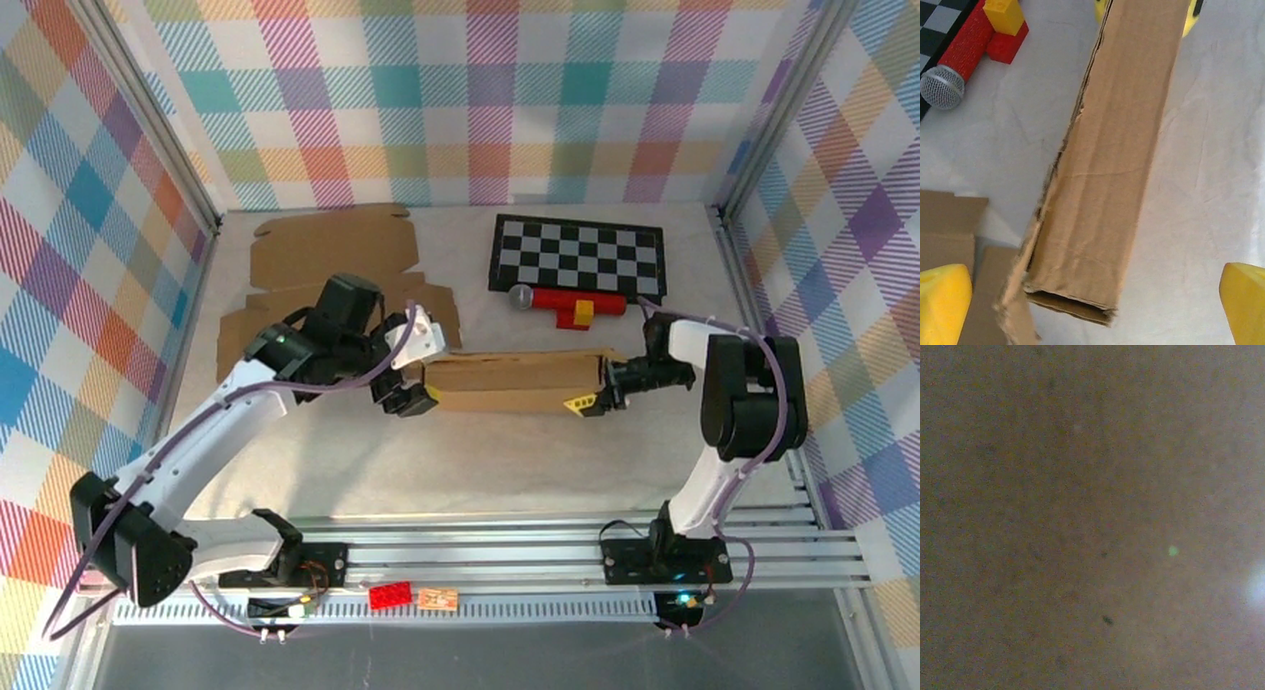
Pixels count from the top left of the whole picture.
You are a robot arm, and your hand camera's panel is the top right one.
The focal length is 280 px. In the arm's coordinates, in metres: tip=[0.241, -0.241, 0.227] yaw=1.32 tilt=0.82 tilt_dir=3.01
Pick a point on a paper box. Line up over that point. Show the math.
Paper box: pixel (1110, 165)
Where the gripper would land: (1108, 279)
Error right in the picture ≈ 0.005 m
Error up in the picture ≈ 0.059 m
Picture right, in the arm's axes = (cos(yaw), sin(yaw)) = (cos(1.32), sin(1.32)) = (0.248, 0.969)
Picture up, in the arm's axes = (-sin(yaw), cos(yaw)) = (-0.969, 0.248)
Move = error right × picture right + error up × picture up = 0.005 × (0.248, 0.969) + 0.059 × (-0.969, 0.248) = (-0.056, 0.019) m
Goal = tip + move = (0.241, -0.241) + (-0.056, 0.019) = (0.185, -0.222) m
Length of the move = √((-0.056)² + 0.019²) = 0.059 m
Lined up already (within 0.02 m)? 0.059 ≥ 0.02, so no
